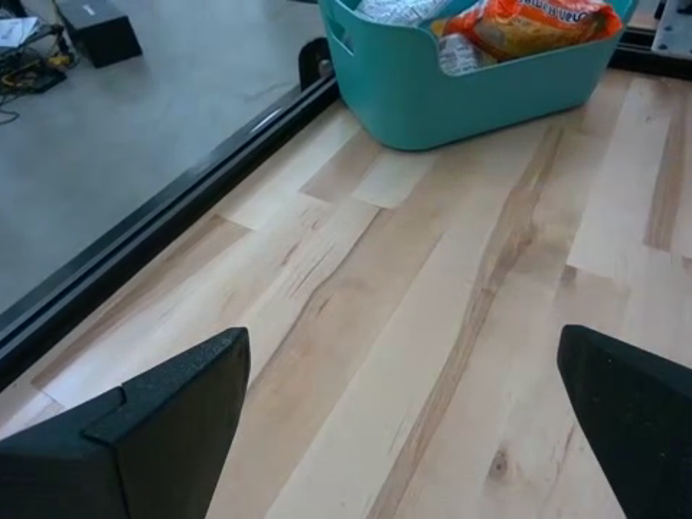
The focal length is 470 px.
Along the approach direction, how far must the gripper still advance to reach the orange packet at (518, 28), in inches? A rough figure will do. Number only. 13
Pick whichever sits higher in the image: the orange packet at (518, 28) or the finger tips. the orange packet at (518, 28)
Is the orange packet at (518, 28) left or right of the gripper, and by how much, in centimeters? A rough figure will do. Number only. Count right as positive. 12
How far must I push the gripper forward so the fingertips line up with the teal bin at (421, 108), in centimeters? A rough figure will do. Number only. 31
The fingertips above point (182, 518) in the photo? yes
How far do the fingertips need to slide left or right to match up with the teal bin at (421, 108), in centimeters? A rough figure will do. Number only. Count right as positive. 4
